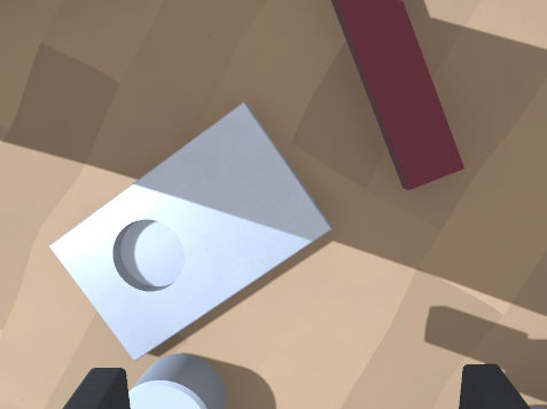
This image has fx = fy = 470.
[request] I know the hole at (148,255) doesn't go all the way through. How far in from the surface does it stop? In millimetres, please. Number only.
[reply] 8
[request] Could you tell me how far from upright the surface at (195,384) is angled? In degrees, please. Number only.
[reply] 0
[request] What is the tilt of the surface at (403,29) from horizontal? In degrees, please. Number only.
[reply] 0
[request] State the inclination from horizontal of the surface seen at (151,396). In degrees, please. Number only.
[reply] 0
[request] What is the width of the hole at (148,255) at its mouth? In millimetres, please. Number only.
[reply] 30
